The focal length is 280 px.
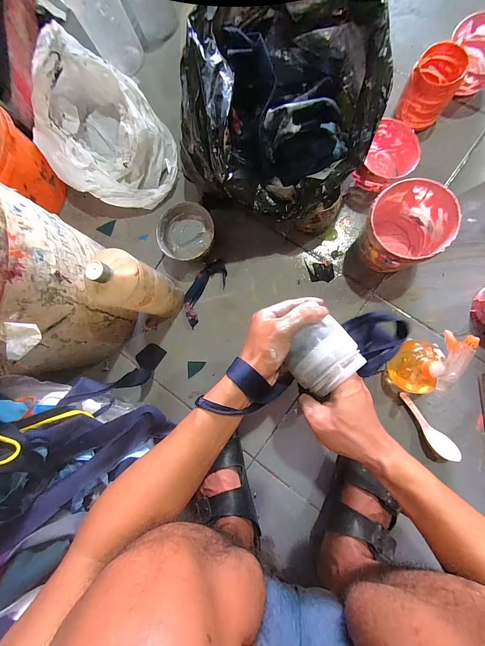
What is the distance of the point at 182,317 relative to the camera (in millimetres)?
590

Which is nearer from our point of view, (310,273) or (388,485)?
(388,485)

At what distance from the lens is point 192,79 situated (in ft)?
1.299

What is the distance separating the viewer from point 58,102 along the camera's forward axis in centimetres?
59.5

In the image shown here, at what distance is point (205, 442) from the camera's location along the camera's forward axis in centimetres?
30.5

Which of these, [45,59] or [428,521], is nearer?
[428,521]

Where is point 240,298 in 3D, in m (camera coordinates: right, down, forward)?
(-0.004, -0.051, 0.580)

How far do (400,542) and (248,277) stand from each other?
21.11 inches

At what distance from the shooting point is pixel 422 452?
503 millimetres

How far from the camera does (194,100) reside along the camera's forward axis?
0.405m

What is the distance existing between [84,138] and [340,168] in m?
0.591

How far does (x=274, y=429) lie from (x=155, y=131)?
64.6cm

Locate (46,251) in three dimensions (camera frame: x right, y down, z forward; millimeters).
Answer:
(-251, -91, 357)

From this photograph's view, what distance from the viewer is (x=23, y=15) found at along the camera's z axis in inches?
25.61

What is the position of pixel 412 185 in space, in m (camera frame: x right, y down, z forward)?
(0.276, -0.223, 0.451)

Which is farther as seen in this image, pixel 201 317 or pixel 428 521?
pixel 201 317

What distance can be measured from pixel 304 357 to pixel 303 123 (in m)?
0.342

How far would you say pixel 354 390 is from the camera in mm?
303

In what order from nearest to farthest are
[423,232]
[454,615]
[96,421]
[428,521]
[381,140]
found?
[454,615], [428,521], [96,421], [423,232], [381,140]

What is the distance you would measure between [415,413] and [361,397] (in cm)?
28.4

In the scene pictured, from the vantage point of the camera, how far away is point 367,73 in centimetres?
37.2

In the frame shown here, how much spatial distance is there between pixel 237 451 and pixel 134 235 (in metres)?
0.506

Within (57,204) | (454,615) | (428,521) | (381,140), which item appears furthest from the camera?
(57,204)
